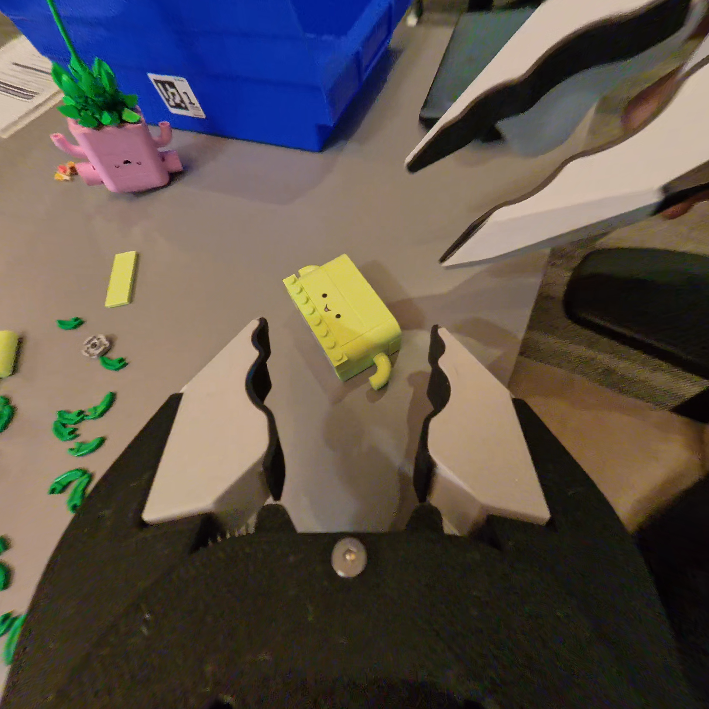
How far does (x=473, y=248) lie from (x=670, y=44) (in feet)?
0.32

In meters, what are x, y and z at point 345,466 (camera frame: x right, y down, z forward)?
(-0.005, 0.058, 0.155)

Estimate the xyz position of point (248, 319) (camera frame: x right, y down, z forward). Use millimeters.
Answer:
(-70, -23, 198)

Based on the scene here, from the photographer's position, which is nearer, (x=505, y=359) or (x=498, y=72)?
(x=498, y=72)

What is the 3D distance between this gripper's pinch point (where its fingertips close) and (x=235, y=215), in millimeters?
161

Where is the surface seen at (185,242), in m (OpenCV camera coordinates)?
(-0.132, -0.087, 0.232)

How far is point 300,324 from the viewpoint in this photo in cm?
19.3

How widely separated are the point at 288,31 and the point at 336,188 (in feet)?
0.29

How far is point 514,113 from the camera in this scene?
0.390 ft

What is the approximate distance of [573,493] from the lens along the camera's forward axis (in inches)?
2.53

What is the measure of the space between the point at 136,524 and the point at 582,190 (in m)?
0.15

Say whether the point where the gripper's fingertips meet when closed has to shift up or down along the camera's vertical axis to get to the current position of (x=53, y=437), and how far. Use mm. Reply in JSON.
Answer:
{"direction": "down", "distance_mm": 64}

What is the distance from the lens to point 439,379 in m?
0.10

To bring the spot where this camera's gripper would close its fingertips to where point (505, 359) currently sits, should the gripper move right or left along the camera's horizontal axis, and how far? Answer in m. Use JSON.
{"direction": "right", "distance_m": 0.086}

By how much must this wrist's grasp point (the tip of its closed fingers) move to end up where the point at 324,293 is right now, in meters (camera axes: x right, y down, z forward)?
(-0.017, -0.020, 0.014)

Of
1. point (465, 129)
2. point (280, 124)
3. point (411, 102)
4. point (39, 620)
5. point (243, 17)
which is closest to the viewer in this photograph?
point (39, 620)

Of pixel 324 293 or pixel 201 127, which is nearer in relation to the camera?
pixel 324 293

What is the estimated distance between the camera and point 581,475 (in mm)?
68

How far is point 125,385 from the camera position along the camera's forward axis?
0.19m

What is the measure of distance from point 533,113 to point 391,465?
172 mm

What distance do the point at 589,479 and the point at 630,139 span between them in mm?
97

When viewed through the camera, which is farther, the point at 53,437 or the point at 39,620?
the point at 53,437

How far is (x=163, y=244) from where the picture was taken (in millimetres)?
234

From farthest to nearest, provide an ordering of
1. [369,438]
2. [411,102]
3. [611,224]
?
[411,102]
[369,438]
[611,224]

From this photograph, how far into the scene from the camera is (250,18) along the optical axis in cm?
18.2

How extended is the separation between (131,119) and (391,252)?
0.693ft

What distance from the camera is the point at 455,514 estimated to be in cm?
6.8
